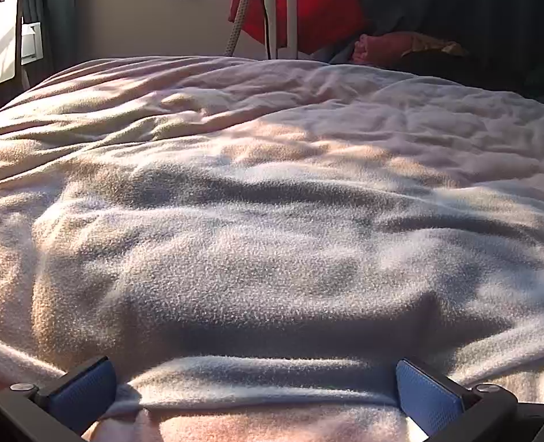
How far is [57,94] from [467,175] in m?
0.445

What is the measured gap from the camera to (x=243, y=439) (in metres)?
0.115

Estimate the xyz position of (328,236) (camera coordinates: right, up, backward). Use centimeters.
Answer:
(2.7, -0.8, -20.9)

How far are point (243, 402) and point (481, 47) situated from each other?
166.2 centimetres

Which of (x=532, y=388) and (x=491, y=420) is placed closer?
(x=491, y=420)

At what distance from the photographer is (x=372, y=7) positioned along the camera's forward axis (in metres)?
1.347

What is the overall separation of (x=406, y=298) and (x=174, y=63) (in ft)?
1.524

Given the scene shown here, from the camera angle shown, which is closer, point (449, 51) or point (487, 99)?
point (487, 99)

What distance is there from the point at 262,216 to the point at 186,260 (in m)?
0.061

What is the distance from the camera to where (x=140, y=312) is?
15.4cm

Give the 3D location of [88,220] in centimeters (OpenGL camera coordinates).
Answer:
(-9.6, 0.2, -21.2)

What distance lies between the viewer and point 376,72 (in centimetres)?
56.3

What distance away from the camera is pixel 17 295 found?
0.536 ft

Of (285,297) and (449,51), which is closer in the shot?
(285,297)

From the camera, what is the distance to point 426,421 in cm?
10.5

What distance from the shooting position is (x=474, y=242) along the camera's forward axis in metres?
0.209

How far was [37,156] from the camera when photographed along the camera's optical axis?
0.985ft

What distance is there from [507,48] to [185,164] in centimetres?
158.7

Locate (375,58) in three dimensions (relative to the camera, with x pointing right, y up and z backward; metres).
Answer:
(0.321, 0.507, -1.248)

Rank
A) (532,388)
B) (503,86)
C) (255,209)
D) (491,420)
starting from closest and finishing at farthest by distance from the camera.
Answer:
(491,420) < (532,388) < (255,209) < (503,86)

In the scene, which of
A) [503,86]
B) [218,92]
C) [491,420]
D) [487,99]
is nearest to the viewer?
[491,420]

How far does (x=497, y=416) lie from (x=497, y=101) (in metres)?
0.541

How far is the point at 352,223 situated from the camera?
22.4 centimetres
